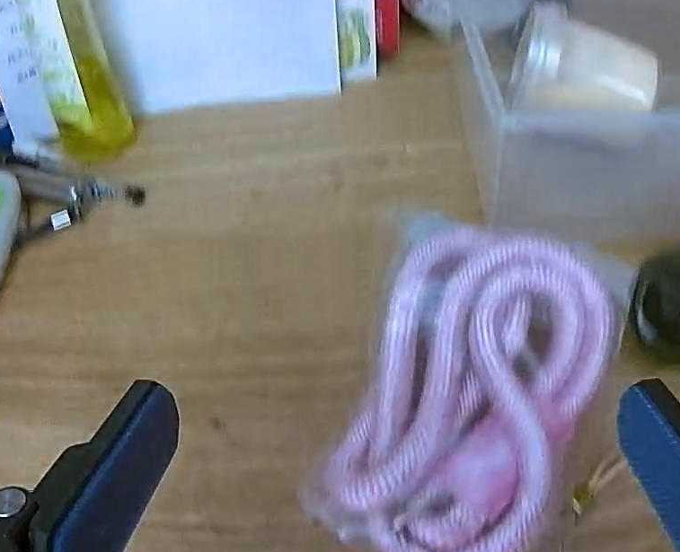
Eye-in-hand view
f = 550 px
**In this photo, does point (462, 96) lie less than 0.21 meters from the point the shot was taken from?**
Nope.

**Can you tell if point (83, 526) is more than 0.04 meters away from the camera?**
Yep.

**Okay, point (243, 148) versus point (144, 283): which one's closer to the camera?**
When point (243, 148) and point (144, 283) are compared by distance to the camera, the closer is point (144, 283).

